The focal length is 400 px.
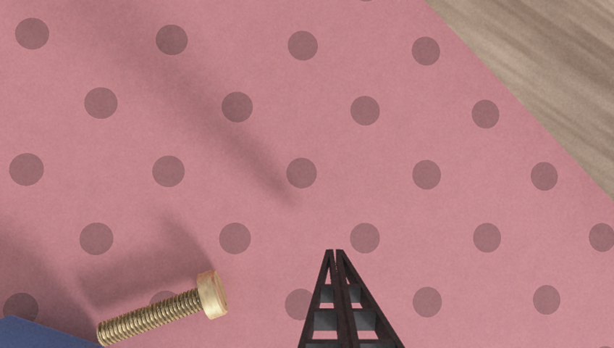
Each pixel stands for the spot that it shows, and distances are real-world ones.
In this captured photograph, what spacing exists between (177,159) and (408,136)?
0.277 feet

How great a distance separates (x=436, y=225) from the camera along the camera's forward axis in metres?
0.148

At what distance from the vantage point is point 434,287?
0.481ft

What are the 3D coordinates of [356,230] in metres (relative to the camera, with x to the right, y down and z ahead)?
(0.018, 0.021, 0.145)

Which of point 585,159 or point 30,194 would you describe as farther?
point 585,159

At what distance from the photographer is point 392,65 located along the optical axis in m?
0.149

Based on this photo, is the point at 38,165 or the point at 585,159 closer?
the point at 38,165

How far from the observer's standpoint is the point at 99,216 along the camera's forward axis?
136 mm

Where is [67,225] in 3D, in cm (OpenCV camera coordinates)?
(-8.1, 1.8, 13.5)

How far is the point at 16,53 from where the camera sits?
0.136 metres

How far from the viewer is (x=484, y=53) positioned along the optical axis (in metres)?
0.154

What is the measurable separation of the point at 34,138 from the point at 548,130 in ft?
0.619

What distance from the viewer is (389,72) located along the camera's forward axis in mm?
149

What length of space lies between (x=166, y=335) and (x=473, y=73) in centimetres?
14.7

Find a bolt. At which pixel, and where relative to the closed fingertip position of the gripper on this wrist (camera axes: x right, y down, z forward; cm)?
(168, 310), offset (-5.3, 1.7, -0.4)

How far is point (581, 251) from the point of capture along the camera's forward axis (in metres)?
0.153
